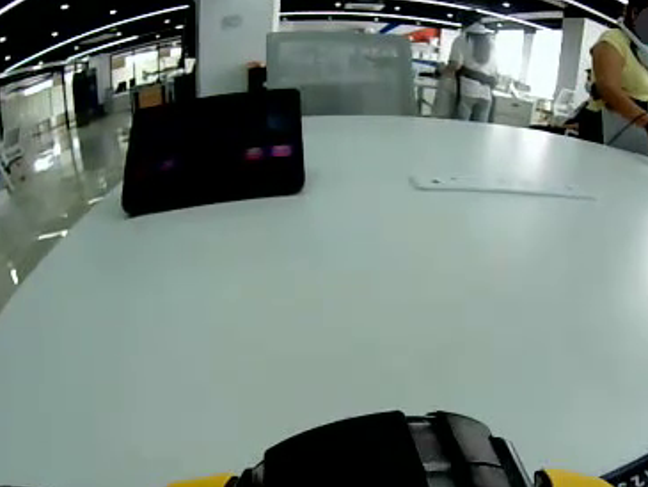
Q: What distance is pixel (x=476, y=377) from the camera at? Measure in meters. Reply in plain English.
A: Pixel (x=476, y=377) has a depth from the camera of 0.192 metres.
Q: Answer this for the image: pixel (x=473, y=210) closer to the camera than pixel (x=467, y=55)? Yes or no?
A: yes
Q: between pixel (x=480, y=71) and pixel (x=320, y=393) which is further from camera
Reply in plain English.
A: As for pixel (x=480, y=71) and pixel (x=320, y=393), the farther away is pixel (x=480, y=71).
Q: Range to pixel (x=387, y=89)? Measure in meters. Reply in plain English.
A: The estimated depth of pixel (x=387, y=89) from the camera is 1.092 metres.
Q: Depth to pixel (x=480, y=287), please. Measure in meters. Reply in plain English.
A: The z-distance from the camera to pixel (x=480, y=287) is 0.272 metres.
